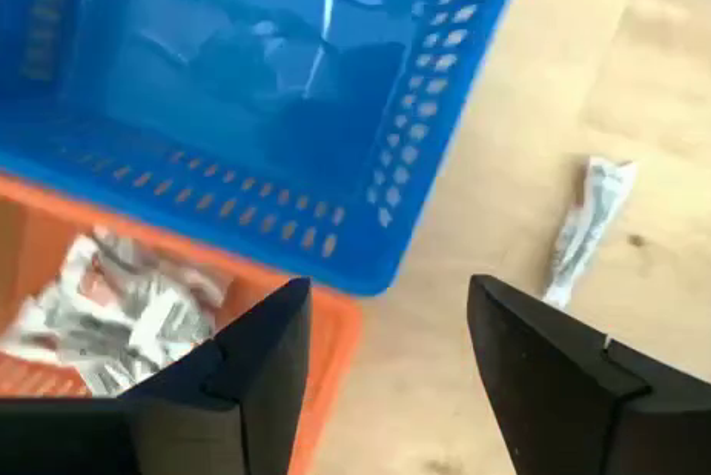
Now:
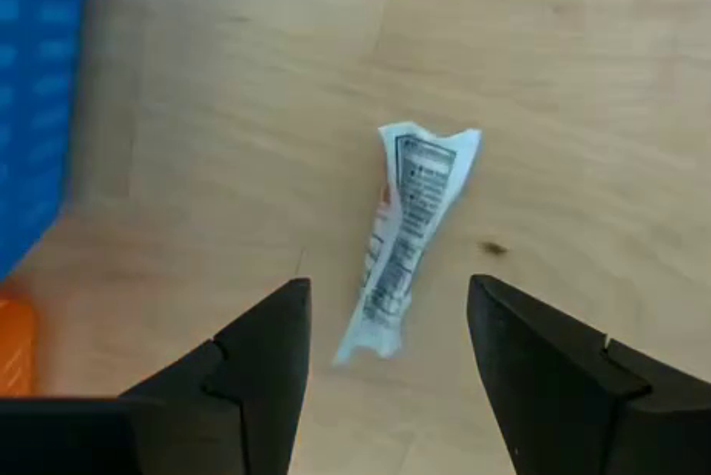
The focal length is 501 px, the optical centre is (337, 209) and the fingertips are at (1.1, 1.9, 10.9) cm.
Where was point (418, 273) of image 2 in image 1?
[593, 253]
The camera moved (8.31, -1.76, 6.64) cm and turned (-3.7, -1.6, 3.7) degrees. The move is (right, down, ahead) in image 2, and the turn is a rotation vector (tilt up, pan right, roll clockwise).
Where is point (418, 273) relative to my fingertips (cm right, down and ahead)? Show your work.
In image 1: (593, 253)
Lens distortion: small
With the camera's turn undone = (593, 253) rotated by (3.7, 1.6, -3.7) degrees = (612, 204)
Disparity in x = 612 - 418 = 194 px
Pixels from centre = 612 - 337 = 275 px
Depth = (focal length * move right - pixels from centre * move ahead) / disparity = (501 * 8.31 - 275 * 6.64) / 194 = (4163.31 - 1826) / 194 = 2337.31 / 194 = 12.0 cm
Right of the camera = (x - centre x) * depth / focal length = (418 - 337) * 12.0 / 501 = 1.9 cm
Down from the camera = (y - centre y) * depth / focal length = (273 - 209) * 12.0 / 501 = 1.5 cm
Offset = (right, down, depth) - fingertips = (1.9, 1.5, 12.0) - (1.1, 1.9, 10.9) = (0.8, -0.4, 1.1) cm
Would the fingertips close on that exact spot? maybe
